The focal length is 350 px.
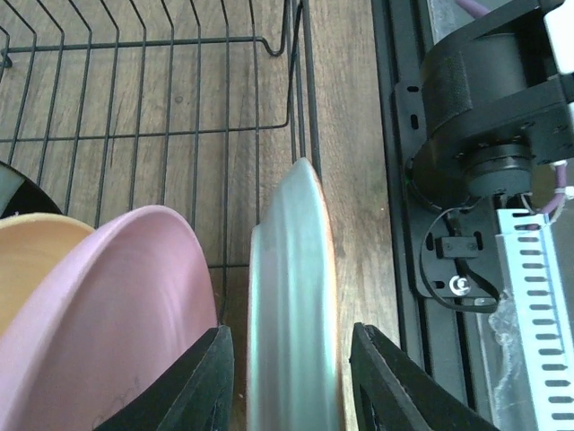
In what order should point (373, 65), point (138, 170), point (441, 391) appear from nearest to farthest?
1. point (441, 391)
2. point (138, 170)
3. point (373, 65)

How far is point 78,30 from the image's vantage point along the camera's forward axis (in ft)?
1.175

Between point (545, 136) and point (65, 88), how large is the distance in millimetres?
394

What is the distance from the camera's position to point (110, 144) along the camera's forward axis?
321 mm

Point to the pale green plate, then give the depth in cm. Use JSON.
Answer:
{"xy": [291, 233], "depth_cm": 11.4}

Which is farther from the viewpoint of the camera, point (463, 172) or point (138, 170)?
point (138, 170)

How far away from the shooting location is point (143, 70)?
345mm

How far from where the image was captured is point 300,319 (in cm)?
10.0

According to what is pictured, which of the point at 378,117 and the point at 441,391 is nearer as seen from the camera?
the point at 441,391

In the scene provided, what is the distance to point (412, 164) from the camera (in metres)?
0.297

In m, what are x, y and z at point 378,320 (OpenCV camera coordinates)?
(0.069, 0.080, 0.278)

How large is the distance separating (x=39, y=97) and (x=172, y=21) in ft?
0.498

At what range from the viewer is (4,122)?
1.077 feet

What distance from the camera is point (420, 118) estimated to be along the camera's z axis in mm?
319

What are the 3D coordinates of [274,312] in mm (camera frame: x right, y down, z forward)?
(-5, 29, 109)

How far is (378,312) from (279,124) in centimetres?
18.7

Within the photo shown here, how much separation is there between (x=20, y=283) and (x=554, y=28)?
27.2cm

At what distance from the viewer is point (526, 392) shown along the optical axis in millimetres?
260
